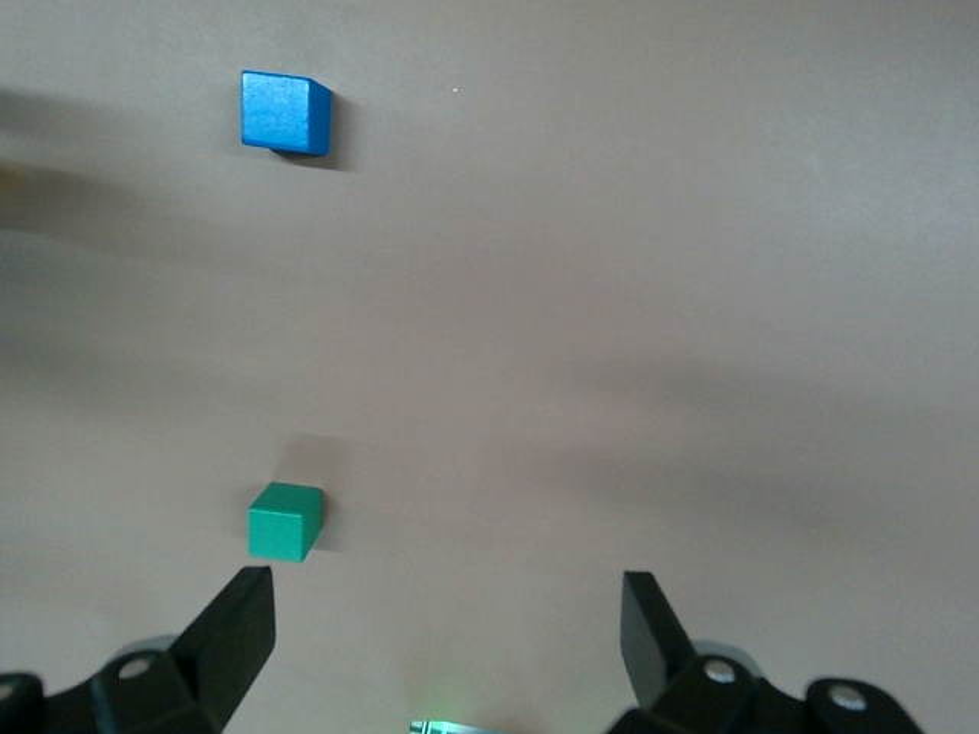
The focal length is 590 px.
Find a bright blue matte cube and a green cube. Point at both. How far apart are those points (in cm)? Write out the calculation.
Bright blue matte cube: pixel (286, 107), depth ≈ 41.3 cm
Green cube: pixel (286, 511), depth ≈ 50.7 cm
Gap in the image plane ≈ 30.8 cm
Depth gap = 50.7 - 41.3 = 9.4 cm
Total distance = √(gap in the image plane² + depth gap²) = √(30.8² + 9.4²) = 32.2 cm
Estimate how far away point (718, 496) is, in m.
0.54
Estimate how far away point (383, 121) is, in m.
0.46
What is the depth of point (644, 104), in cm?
45.0
